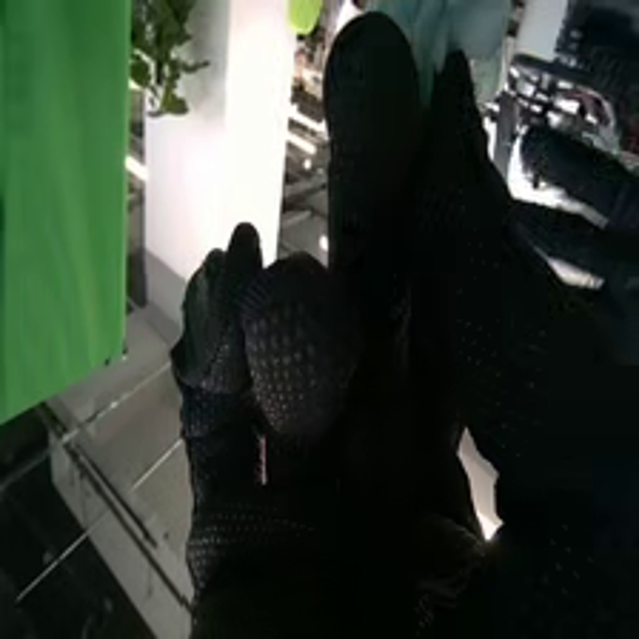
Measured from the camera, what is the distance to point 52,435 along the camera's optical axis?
2210 mm

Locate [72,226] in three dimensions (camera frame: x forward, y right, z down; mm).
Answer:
(1157, -906, -185)

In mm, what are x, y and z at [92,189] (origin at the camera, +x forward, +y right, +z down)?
(1193, -859, -269)

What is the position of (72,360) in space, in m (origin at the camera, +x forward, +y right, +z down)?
(1.237, -0.968, 0.094)

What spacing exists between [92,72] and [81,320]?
52.1 centimetres

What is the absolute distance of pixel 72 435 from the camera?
7.423ft

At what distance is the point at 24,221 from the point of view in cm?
104.0

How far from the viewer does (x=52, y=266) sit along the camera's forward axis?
1.127m

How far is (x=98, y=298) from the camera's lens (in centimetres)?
127.8

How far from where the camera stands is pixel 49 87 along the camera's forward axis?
1035mm

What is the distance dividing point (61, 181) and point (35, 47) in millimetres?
235

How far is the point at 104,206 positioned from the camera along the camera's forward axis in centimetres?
123.5

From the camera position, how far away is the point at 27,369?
111.1cm

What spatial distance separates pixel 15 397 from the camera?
1100 mm
